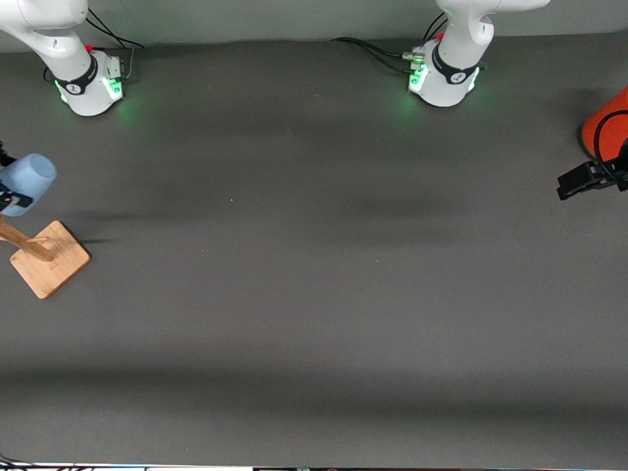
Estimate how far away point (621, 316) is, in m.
0.995
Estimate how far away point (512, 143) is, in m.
1.173
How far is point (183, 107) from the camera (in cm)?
125.7
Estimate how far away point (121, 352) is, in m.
1.021
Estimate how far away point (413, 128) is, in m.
1.202
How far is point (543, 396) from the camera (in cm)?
94.8
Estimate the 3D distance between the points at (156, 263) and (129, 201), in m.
0.196
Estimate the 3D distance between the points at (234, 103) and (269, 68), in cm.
16.0
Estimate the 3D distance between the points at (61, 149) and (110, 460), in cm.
83.2
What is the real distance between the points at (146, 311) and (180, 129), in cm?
53.1
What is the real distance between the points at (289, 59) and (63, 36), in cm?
62.8
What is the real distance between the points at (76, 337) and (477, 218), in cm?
104.9
